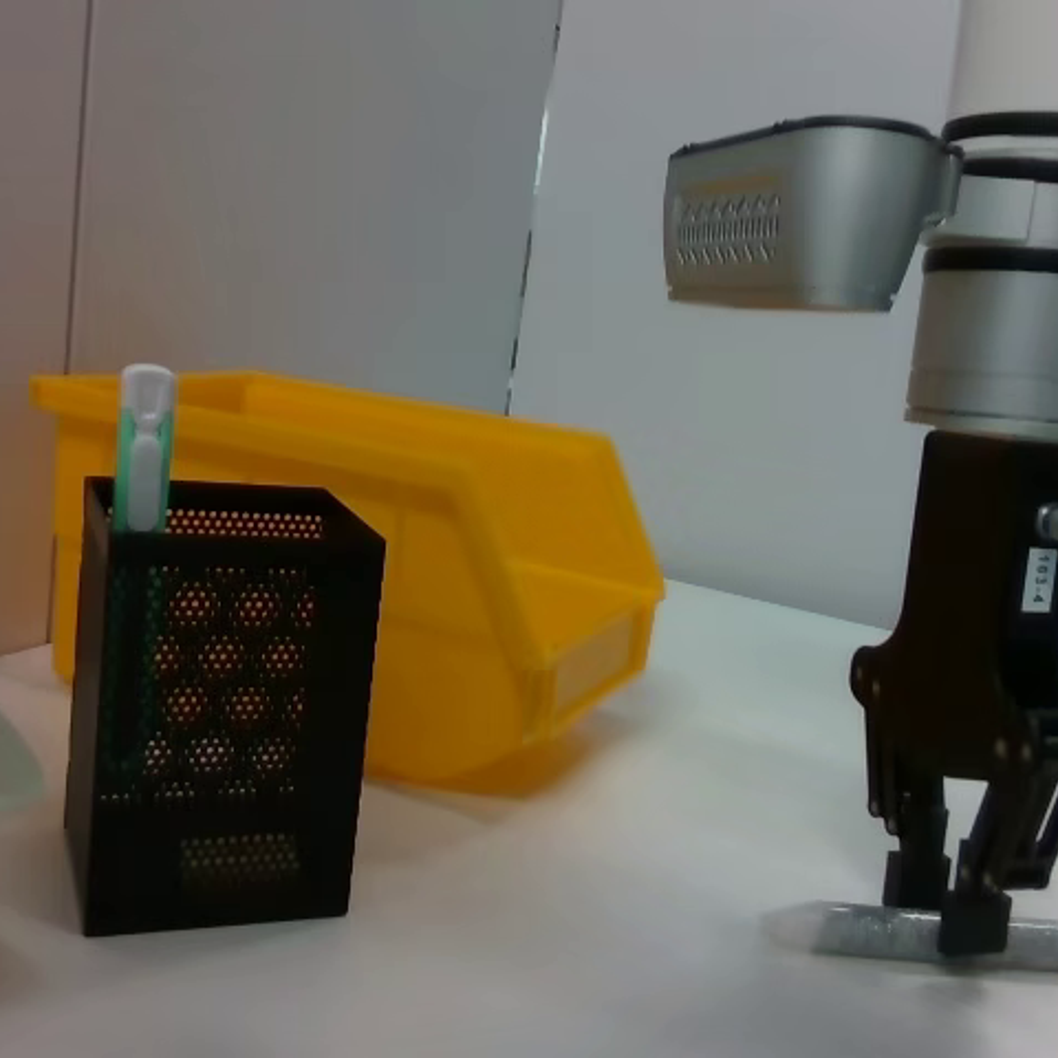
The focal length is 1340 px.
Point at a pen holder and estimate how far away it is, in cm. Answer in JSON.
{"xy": [228, 627], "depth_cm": 34.8}
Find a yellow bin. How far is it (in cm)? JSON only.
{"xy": [516, 519], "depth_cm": 57.4}
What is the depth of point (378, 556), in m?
0.358
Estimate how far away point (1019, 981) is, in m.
0.398
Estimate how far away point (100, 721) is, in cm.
34.1
